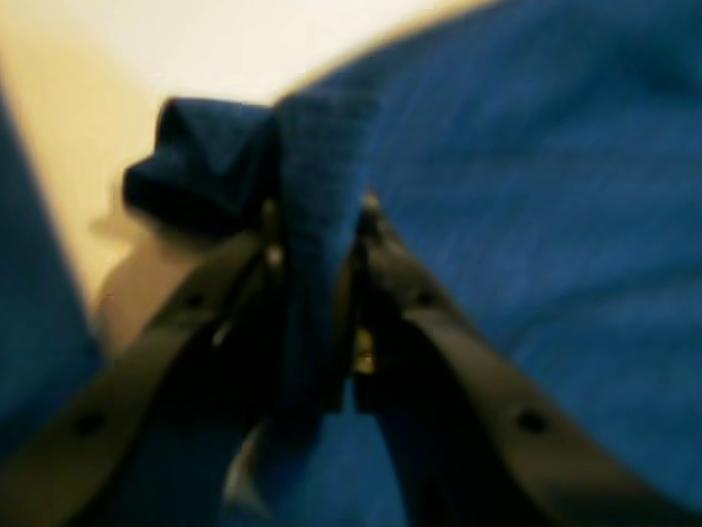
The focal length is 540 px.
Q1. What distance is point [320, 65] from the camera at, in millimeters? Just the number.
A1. 176

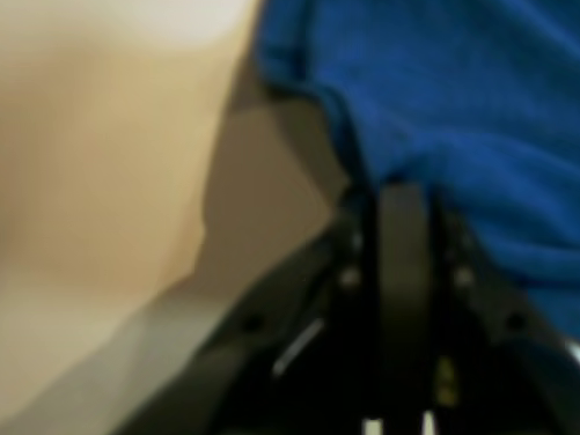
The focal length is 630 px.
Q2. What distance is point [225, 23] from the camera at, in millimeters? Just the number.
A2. 160

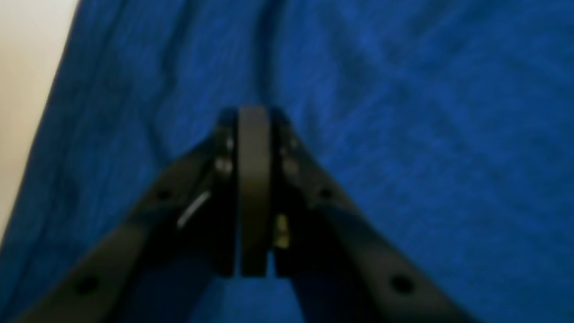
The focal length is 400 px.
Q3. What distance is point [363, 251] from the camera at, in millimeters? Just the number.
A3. 70

